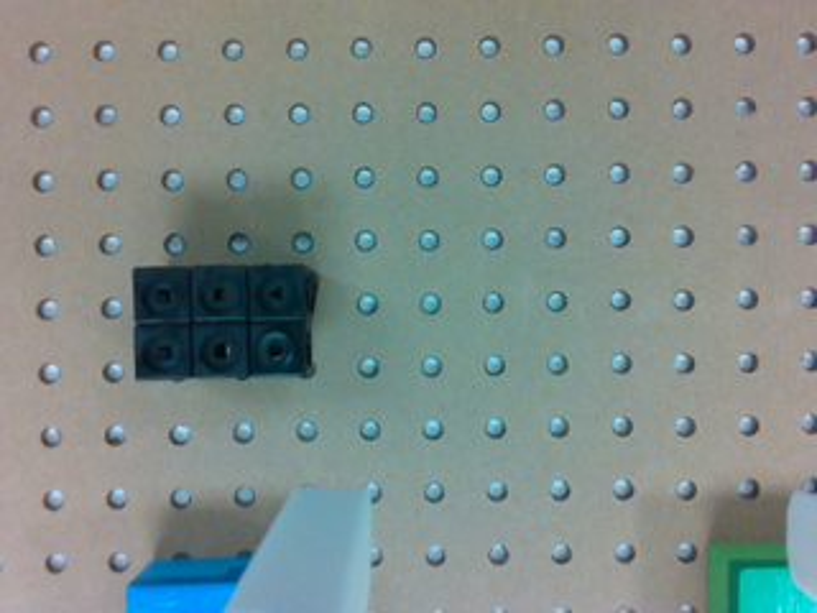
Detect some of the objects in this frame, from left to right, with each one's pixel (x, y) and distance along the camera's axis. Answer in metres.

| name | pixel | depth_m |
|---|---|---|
| black plastic block | [159, 295] | 0.277 |
| black plastic block | [162, 351] | 0.277 |
| blue plastic block | [182, 586] | 0.289 |
| black plastic block | [220, 292] | 0.281 |
| black plastic block | [220, 351] | 0.281 |
| black plastic block | [277, 292] | 0.278 |
| black plastic block | [284, 348] | 0.273 |

